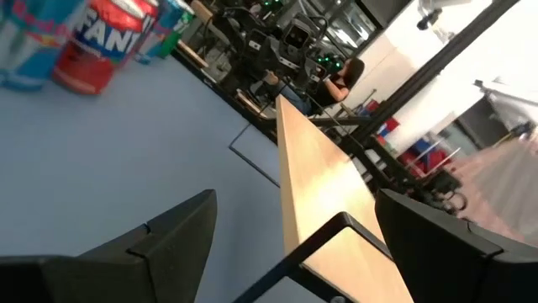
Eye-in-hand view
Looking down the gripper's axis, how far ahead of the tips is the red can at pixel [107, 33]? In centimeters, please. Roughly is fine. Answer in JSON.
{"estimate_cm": 24}
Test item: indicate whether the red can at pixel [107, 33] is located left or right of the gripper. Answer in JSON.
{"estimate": "left"}
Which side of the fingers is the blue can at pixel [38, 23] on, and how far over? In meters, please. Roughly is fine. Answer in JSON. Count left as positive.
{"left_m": 0.23}
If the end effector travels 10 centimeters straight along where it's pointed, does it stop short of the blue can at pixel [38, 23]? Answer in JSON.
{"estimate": true}
